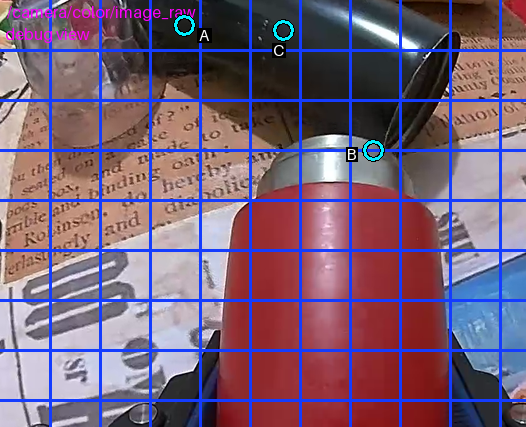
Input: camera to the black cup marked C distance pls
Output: 14.0 centimetres, roughly.
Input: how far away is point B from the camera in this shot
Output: Somewhere near 10.0 centimetres.
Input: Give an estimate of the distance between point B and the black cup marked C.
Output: About 7.2 centimetres.
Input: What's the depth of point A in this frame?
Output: It's 17.4 centimetres away.
